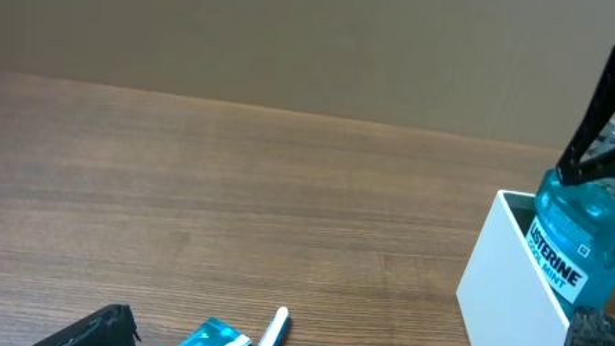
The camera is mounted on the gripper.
So is pixel <456, 15> further from the camera than 950 mm, would you say?
Answer:
No
Which is more close to camera, pixel <91, 343> or pixel <317, 169>?
Answer:
Pixel <91, 343>
How far apart are pixel <563, 74> and pixel <588, 140> in real space, point to point? Answer in mm.
Answer:
About 400 mm
